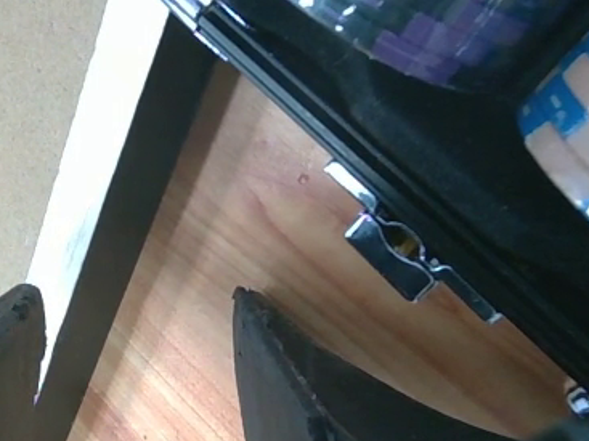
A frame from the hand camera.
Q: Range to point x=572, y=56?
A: 7.8 centimeters
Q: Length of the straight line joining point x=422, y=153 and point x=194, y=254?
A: 8.5 centimeters
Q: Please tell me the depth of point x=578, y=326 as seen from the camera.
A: 8.3 centimeters
